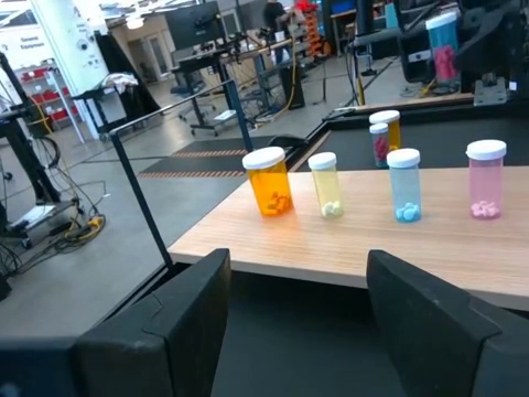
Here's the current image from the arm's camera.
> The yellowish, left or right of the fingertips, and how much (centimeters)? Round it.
The sideways correction needed to align the end effector with the yellowish is 5 cm to the right.
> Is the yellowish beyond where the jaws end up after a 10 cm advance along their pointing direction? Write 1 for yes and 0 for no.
1
